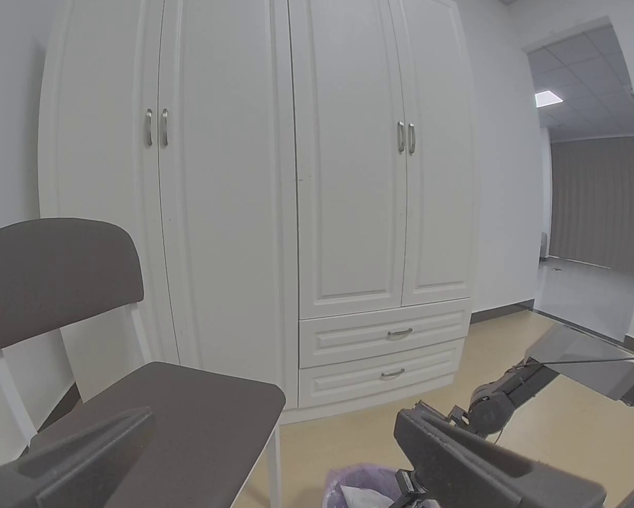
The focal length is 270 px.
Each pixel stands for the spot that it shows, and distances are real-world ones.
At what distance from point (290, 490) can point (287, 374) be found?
0.385 meters

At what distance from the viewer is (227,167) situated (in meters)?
0.724

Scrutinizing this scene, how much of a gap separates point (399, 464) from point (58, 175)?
4.613 feet

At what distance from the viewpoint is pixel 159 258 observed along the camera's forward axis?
688 millimetres

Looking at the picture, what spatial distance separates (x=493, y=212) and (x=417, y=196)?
52.19 inches

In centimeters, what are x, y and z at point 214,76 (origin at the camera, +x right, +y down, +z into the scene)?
(-27.9, -52.7, 67.5)

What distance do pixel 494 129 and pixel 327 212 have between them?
1.810 meters

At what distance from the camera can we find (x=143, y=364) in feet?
1.803

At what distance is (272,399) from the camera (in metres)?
0.463

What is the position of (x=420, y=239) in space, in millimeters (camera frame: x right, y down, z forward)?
(381, -56, 979)

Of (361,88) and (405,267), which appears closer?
(361,88)

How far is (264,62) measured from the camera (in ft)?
2.350

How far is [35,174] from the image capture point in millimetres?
690

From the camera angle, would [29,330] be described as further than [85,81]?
No

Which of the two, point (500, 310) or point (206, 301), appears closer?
point (206, 301)

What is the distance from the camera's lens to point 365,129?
852 millimetres

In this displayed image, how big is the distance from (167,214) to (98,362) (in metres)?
0.541

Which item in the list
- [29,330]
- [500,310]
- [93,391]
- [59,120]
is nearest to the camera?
[29,330]

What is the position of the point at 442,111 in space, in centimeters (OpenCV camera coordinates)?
(48.9, -54.6, 94.6)

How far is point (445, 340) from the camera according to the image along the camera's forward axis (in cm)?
109.6

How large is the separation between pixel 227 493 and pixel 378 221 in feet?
2.760

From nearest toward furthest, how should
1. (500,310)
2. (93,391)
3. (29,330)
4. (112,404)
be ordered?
(29,330)
(112,404)
(93,391)
(500,310)

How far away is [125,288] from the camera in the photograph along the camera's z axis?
1.659 ft
